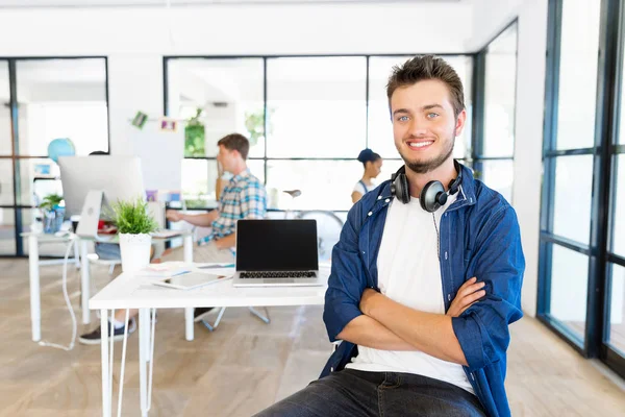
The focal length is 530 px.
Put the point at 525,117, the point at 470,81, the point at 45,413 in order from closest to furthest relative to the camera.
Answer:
1. the point at 45,413
2. the point at 525,117
3. the point at 470,81

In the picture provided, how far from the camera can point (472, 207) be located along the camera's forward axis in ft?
4.71

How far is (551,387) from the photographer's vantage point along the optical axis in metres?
2.79

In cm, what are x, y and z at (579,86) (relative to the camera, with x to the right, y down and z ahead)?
(174, -80, 348)

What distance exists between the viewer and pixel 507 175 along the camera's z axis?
4.85 m

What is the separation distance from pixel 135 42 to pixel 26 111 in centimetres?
180

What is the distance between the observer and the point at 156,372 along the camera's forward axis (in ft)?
9.78

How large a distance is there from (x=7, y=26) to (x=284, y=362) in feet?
18.3

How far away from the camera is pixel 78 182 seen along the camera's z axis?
3004mm

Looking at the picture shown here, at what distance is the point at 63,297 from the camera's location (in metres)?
4.73

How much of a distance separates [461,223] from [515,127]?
3.42 meters

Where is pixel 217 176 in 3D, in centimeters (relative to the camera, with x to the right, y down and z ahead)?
(-115, -38, 645)

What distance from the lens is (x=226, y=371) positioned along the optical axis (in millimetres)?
3000

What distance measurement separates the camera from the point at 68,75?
667 centimetres

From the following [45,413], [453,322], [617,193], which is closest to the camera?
[453,322]

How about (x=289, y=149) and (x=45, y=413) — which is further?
(x=289, y=149)

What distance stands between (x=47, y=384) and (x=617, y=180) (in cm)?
332

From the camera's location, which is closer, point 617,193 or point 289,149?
point 617,193

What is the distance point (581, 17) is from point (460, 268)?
2852 mm

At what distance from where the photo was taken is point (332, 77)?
6.39 metres

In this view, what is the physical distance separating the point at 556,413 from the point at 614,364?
2.50 ft

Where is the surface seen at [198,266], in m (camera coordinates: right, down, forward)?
(-0.50, 0.25, 2.34)

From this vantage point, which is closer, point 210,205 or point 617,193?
point 617,193
